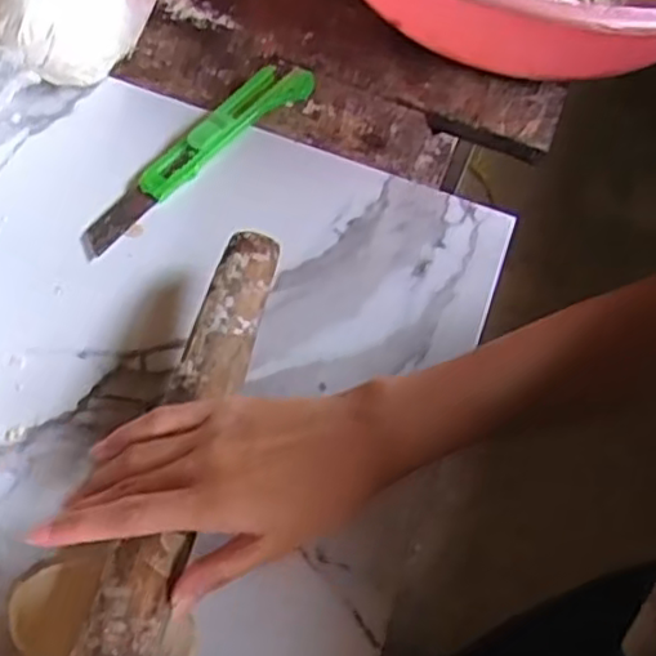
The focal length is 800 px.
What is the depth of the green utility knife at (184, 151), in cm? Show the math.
Opposite edges: (82, 241), (309, 71)
Real span parallel to the image plane ≈ 18.3 cm
Apparent span = √((309 - 82)² + (241 - 71)²) = 284 px
Distance = focal length · real span / apparent span = 800 · 18.3 / 284 = 51.5 cm
